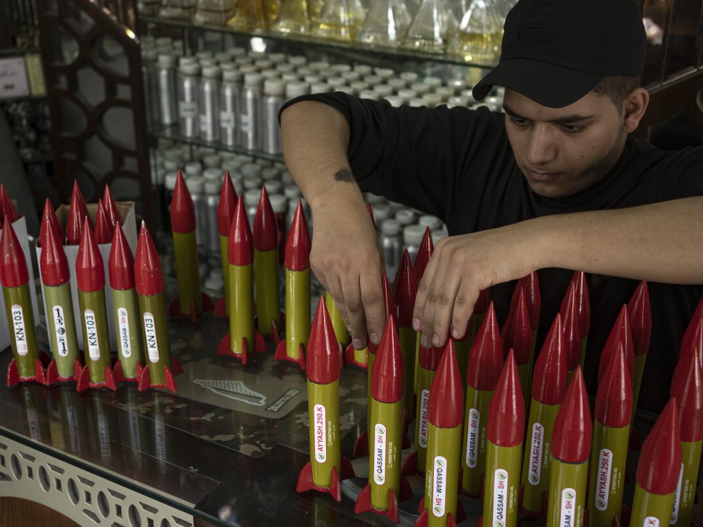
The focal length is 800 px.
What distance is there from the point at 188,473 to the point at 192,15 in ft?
6.20

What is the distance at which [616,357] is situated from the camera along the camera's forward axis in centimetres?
87

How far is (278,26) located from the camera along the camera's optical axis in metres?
2.48

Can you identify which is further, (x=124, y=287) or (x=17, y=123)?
(x=17, y=123)

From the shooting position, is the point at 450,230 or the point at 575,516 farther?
the point at 450,230

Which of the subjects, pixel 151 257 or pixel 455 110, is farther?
pixel 455 110

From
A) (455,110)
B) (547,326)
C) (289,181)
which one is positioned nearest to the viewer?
(547,326)

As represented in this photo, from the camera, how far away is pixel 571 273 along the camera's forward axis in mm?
1399

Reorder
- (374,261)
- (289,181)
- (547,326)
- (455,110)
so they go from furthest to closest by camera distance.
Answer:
(289,181), (455,110), (547,326), (374,261)

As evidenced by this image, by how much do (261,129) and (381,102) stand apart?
0.99 m

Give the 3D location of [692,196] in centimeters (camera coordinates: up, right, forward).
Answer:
(9, 48, 113)

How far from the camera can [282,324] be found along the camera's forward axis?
1441 millimetres

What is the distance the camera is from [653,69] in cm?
188

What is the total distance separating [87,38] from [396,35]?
106 centimetres

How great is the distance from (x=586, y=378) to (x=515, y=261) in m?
0.32

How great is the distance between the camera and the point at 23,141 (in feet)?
9.77

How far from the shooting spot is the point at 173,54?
267cm

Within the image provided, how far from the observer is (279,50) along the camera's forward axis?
8.66ft

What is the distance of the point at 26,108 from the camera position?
2.93 meters

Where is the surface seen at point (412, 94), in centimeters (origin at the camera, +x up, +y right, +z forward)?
(47, 17, 225)

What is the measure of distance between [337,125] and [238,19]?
4.10 ft

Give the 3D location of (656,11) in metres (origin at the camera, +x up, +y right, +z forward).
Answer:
(0.57, 0.69, 1.82)

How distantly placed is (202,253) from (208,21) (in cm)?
76
